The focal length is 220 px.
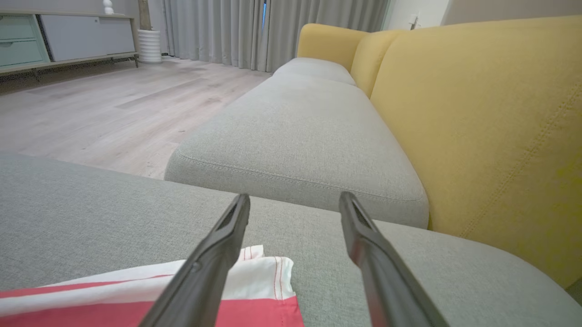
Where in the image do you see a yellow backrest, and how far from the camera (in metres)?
(477,113), 0.405 metres

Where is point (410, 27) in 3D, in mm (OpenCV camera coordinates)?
(943, -1214, 1722)

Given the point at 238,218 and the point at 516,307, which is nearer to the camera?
the point at 238,218

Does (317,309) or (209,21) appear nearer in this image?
(317,309)

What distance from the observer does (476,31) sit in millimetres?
500

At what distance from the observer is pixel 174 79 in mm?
2229

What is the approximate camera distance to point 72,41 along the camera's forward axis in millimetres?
1702

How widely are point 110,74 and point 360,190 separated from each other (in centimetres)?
274.3

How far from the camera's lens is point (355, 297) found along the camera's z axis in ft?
0.634

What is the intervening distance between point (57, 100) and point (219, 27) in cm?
238.9

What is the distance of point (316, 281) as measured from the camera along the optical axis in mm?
200

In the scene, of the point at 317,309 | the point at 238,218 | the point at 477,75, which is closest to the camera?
the point at 238,218

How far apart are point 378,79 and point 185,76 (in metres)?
2.085

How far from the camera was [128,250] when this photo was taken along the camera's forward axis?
195 millimetres

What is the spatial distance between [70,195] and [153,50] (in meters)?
3.224

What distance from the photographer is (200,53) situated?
3281mm

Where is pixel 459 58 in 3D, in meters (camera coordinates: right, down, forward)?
(0.390, -0.287, 0.503)

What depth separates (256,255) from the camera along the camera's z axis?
19.5cm
